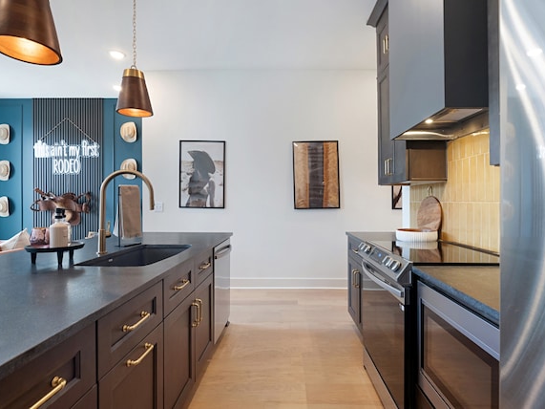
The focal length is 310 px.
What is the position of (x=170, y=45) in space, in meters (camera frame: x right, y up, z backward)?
(-1.16, 1.82, -3.56)

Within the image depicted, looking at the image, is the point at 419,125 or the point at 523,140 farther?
the point at 419,125

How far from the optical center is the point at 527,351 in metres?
0.53

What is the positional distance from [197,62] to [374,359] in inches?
152

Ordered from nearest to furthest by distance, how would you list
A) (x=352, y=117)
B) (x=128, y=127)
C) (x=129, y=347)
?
1. (x=129, y=347)
2. (x=352, y=117)
3. (x=128, y=127)

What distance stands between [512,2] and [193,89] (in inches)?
164

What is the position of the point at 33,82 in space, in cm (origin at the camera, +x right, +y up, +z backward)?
(-348, 178, -461)

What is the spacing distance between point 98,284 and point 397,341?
4.34 ft

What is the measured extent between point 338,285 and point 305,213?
1.06 metres

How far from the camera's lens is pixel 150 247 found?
212 centimetres

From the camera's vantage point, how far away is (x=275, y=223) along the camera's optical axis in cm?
417

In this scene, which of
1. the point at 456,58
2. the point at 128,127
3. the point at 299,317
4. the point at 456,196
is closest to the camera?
the point at 456,58

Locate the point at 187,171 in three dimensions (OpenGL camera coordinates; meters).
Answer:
(-1.15, 0.45, -4.20)

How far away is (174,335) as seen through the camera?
57.3 inches

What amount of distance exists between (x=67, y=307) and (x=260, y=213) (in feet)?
11.1

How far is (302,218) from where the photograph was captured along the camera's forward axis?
4.15 metres

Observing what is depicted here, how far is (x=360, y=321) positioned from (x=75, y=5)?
3.72 metres

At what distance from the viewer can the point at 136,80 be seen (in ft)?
7.21

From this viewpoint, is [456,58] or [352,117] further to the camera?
[352,117]

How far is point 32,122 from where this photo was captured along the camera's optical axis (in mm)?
5298

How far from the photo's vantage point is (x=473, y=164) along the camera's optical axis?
1.84 m

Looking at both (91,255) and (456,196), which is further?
(456,196)

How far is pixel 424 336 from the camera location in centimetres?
129
